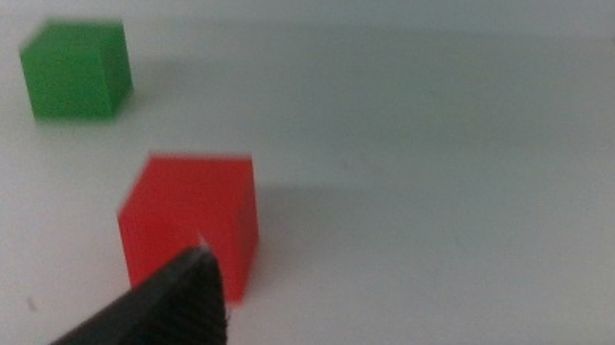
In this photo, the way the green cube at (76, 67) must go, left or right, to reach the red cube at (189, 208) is right.
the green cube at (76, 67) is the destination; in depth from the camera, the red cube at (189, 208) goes farther
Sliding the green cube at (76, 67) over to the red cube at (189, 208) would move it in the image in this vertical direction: down.
